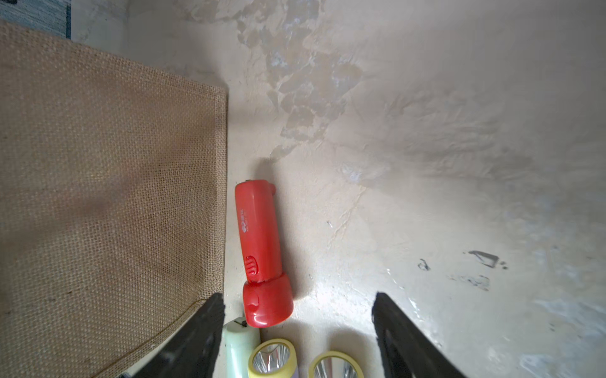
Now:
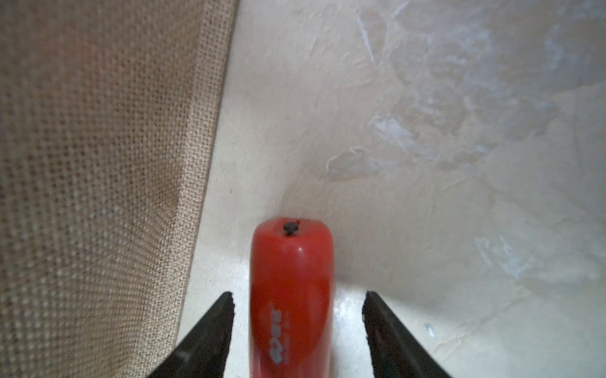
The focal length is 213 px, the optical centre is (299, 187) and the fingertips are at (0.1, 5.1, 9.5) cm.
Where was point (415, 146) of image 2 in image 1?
[298, 136]
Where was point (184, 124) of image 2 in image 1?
[214, 158]
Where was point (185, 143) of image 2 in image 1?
[215, 166]
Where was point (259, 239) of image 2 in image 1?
[236, 187]
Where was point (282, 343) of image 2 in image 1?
[245, 222]
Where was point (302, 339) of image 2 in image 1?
[251, 220]
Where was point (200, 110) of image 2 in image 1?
[220, 150]
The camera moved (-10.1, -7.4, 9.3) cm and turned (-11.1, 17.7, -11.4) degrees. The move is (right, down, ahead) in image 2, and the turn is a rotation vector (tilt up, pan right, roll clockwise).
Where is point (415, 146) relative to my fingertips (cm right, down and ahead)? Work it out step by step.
Match in image 1: (298, 136)
Lens distortion: small
With the camera's turn undone = (298, 136) rotated by (11.1, -17.7, 11.4) degrees = (244, 80)
Disparity in x = 244 - 415 = -171 px
Pixels from centre = 244 - 299 = -55 px
Depth = (focal length × move right - pixels from centre × move ahead) / disparity = (213 × (-10.1) - (-55) × 9.3) / (-171) = (-2151.3 - (-511.5)) / (-171) = -1639.8 / (-171) = 9.6 cm
Right of the camera = (x - centre x) × depth / focal length = (415 - 299) × 9.6 / 213 = 5.2 cm
Down from the camera = (y - centre y) × depth / focal length = (146 - 187) × 9.6 / 213 = -1.8 cm
From the fingertips = (right, down, depth) - fingertips = (5.2, -1.8, 9.6) - (0.1, 5.1, 9.5) = (5.1, -6.9, 0.1) cm
Is that point where the fingertips would close? no
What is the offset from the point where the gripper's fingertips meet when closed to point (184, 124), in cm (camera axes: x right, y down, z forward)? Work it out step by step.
Match in image 1: (214, 158)
Lens distortion: small
With the camera's turn undone = (214, 158) rotated by (11.1, -17.7, 11.4) degrees = (130, 75)
Disparity in x = 130 - 184 = -54 px
Pixels from centre = 130 - 299 = -169 px
Depth = (focal length × move right - pixels from centre × move ahead) / disparity = (213 × (-10.1) - (-169) × 9.3) / (-54) = (-2151.3 - (-1571.7)) / (-54) = -579.6 / (-54) = 10.7 cm
Right of the camera ≈ -5.8 cm
Down from the camera ≈ -3.0 cm
From the fingertips = (right, down, depth) - fingertips = (-5.8, -3.0, 10.7) - (0.1, 5.1, 9.5) = (-5.9, -8.1, 1.2) cm
Is that point where the fingertips would close? no
